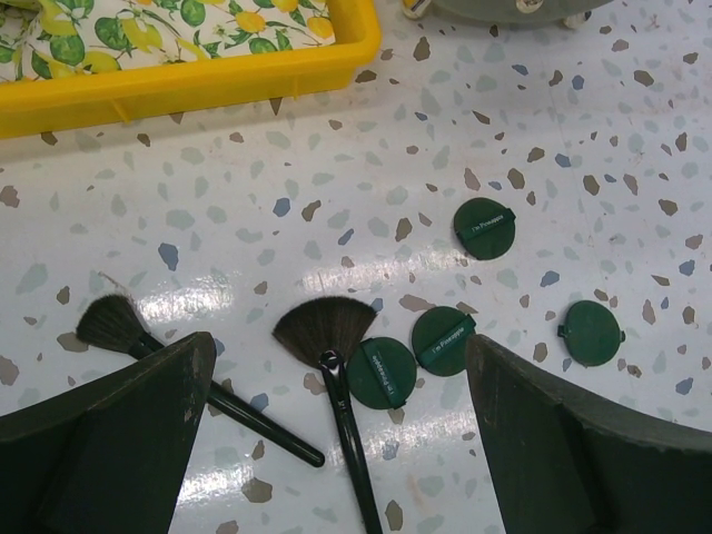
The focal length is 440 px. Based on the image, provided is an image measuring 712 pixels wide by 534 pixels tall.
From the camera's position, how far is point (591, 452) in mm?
69

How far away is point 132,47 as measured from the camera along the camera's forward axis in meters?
0.285

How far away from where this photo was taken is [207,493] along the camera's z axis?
0.290 meters

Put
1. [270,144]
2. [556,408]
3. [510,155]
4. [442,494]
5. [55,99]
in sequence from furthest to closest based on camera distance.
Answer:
1. [510,155]
2. [270,144]
3. [442,494]
4. [55,99]
5. [556,408]

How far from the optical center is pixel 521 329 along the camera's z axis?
1.132 ft

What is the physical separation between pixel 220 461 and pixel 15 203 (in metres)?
0.231

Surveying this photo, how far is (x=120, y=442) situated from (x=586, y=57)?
0.470 meters

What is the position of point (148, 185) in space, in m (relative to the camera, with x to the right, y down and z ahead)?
(-0.159, -0.063, 0.319)

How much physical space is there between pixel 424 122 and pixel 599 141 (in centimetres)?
16.4

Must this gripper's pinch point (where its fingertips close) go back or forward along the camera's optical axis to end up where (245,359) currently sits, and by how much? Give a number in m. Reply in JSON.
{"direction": "forward", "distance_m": 0.160}

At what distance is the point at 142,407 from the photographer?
3.87 inches

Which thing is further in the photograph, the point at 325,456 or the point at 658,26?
the point at 658,26

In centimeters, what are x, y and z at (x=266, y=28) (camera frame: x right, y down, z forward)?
(-7.2, -18.1, 32.1)

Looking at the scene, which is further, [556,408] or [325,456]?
[325,456]

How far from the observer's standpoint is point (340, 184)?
0.342m

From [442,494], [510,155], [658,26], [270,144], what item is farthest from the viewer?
[658,26]

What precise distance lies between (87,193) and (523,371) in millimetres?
325

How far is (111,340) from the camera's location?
287 millimetres

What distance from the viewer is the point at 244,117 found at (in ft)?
1.113

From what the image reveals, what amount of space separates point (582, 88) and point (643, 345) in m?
0.235

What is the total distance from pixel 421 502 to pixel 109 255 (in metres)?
0.285

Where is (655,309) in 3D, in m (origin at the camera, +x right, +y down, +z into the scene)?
(0.251, 0.034, 0.368)

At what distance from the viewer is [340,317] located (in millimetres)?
315

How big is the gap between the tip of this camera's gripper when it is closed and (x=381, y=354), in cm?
17.4

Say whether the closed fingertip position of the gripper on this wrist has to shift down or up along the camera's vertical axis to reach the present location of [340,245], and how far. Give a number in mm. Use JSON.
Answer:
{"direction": "up", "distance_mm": 44}

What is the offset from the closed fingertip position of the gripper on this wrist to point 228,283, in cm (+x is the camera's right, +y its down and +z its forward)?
(-9.0, -1.5, 16.8)

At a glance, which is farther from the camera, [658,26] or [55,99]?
[658,26]
